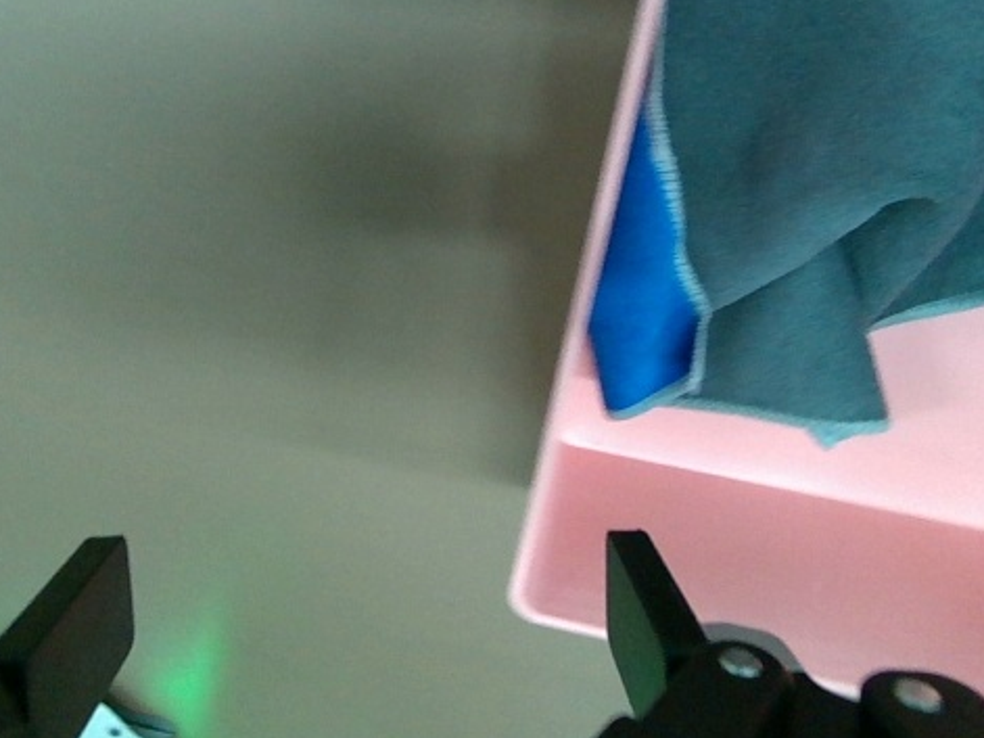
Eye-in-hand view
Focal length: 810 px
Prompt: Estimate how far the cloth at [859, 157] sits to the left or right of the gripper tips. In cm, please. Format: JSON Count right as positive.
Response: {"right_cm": 16.4}

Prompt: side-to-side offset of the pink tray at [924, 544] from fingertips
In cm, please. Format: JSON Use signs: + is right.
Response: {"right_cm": 24.4}

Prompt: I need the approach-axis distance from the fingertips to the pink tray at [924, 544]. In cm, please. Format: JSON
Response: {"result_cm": 19.4}

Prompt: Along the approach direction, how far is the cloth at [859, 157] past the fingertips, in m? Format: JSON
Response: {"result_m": 0.126}

